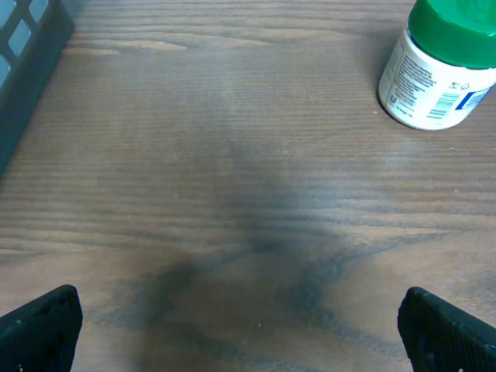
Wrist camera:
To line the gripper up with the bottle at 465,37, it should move 4.9 inches to the right and 2.6 inches up.
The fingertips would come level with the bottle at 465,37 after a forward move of 4.9 inches.
